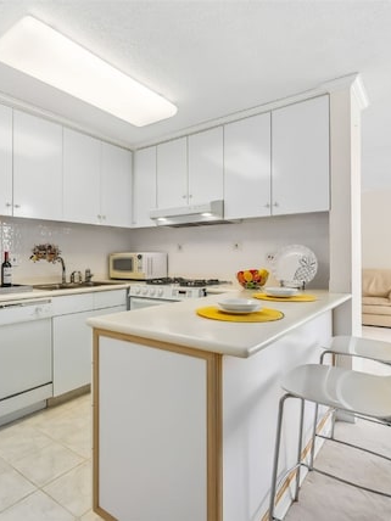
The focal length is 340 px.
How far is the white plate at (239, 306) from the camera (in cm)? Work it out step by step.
Endpoints: (218, 306), (260, 306)
Real size ≈ 18.1 cm
Apparent size = 260 - 218 = 42 px
Distance from the camera = focal length × real size / apparent size = 340 × 18.1 / 42 = 146.5 cm
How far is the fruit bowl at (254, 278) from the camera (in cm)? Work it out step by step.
Endpoints: (236, 278), (268, 278)
Real size ≈ 25.1 cm
Apparent size = 268 - 236 = 32 px
Distance from the camera = focal length × real size / apparent size = 340 × 25.1 / 32 = 266.7 cm
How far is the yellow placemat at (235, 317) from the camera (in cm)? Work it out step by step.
Endpoints: (195, 312), (284, 316)
Real size ≈ 37.3 cm
Apparent size = √((284 - 195)² + (316 - 312)²) = 89 px
Distance from the camera = focal length × real size / apparent size = 340 × 37.3 / 89 = 142.5 cm
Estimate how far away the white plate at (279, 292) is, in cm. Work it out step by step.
Endpoints: (263, 292), (299, 292)
Real size ≈ 22.2 cm
Apparent size = 299 - 263 = 36 px
Distance from the camera = focal length × real size / apparent size = 340 × 22.2 / 36 = 209.7 cm
